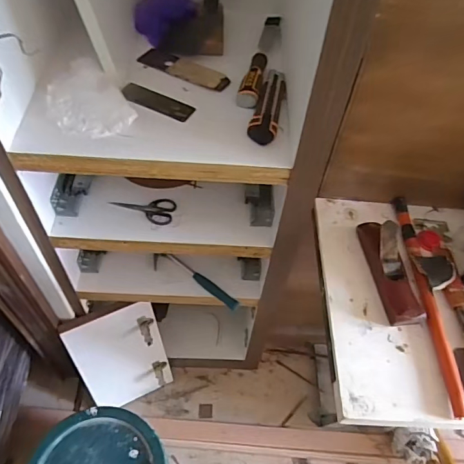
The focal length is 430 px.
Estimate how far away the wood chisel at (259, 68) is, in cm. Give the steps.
Edges: (276, 16), (243, 108)
Actual size across the line of sight ~ 18.1 cm
Apparent size = sqrt((276 - 243)**2 + (108 - 16)**2) = 98 px
Distance = focal length * actual size / apparent size = 430 * 18.1 / 98 = 79.4 cm
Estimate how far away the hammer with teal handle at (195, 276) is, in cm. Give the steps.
Edges: (153, 257), (239, 302)
Actual size across the line of sight ~ 23.0 cm
Apparent size = sqrt((239 - 153)**2 + (302 - 257)**2) = 97 px
Distance = focal length * actual size / apparent size = 430 * 23.0 / 97 = 102.0 cm
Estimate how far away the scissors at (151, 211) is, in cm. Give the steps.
Edges: (111, 204), (173, 200)
Actual size across the line of sight ~ 12.6 cm
Apparent size = sqrt((173 - 111)**2 + (204 - 200)**2) = 62 px
Distance = focal length * actual size / apparent size = 430 * 12.6 / 62 = 87.4 cm
